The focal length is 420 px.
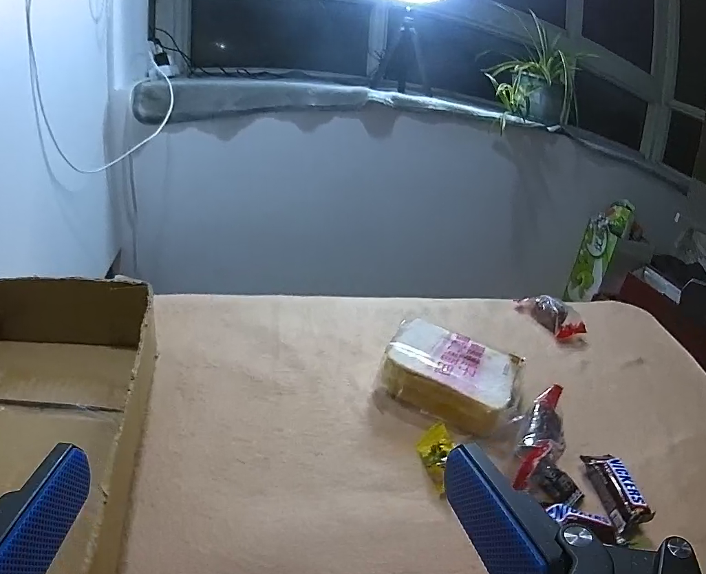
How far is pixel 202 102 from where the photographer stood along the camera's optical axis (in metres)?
0.67

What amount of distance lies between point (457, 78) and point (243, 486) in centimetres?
163.2

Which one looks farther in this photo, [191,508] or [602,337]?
[602,337]

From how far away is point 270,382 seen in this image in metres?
0.32

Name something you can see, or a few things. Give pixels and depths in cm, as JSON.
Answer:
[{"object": "bread pack", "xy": [450, 375], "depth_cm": 30.6}, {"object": "cardboard box", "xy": [14, 429], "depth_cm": 21.1}]

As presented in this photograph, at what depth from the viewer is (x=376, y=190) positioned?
825mm

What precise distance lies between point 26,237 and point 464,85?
1.57 m

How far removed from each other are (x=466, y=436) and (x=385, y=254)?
623 millimetres

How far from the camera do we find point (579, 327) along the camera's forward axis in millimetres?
444

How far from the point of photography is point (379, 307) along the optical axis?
17.12 inches

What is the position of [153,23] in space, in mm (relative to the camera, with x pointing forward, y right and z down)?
(1045, -574, -862)

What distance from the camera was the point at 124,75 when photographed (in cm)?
65.8

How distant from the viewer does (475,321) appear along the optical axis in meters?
0.44

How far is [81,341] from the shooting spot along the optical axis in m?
0.30

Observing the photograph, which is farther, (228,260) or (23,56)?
(228,260)

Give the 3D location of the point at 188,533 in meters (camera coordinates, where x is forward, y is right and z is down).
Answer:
(0.192, -0.086, 0.137)

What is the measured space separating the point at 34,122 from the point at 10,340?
262mm

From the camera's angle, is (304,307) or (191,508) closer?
(191,508)
